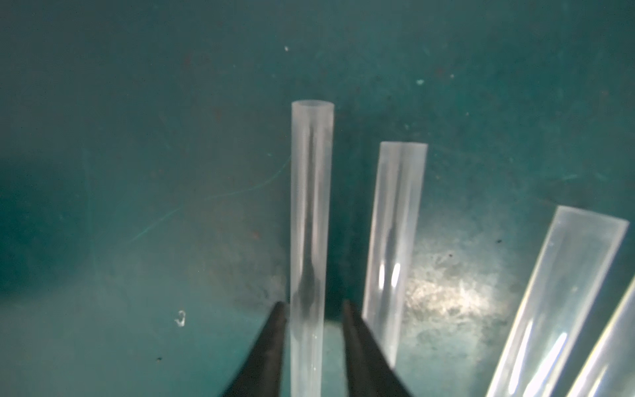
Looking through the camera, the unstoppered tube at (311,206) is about 3.4 inches away.
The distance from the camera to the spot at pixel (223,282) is 4.0 inches.
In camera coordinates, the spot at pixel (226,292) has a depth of 4.0 inches.
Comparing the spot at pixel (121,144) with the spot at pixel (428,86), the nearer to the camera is the spot at pixel (428,86).
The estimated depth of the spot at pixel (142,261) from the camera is 4.2 inches.
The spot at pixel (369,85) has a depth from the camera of 3.1 inches.
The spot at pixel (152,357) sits 4.5 inches from the camera.
